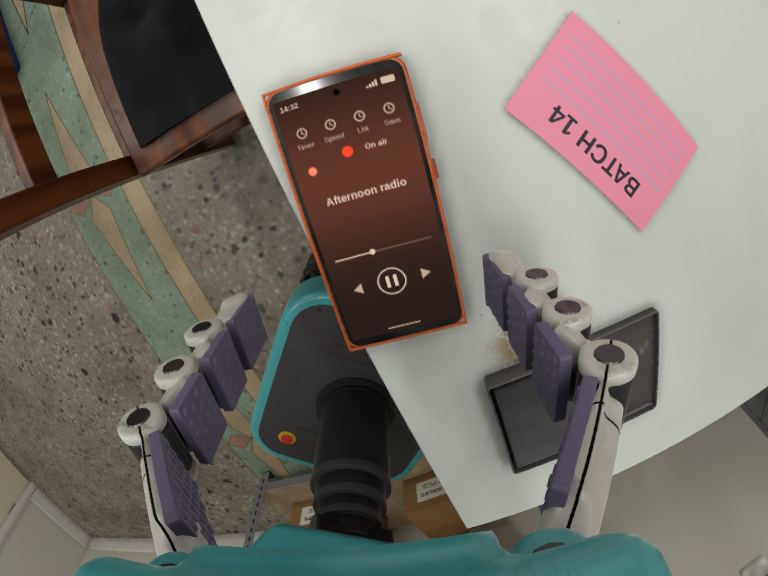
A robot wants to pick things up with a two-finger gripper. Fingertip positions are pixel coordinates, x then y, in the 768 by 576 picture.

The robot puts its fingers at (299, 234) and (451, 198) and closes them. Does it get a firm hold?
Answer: Yes

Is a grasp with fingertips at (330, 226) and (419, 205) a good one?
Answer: No

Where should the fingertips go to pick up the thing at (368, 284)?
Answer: [[298, 233], [450, 192]]

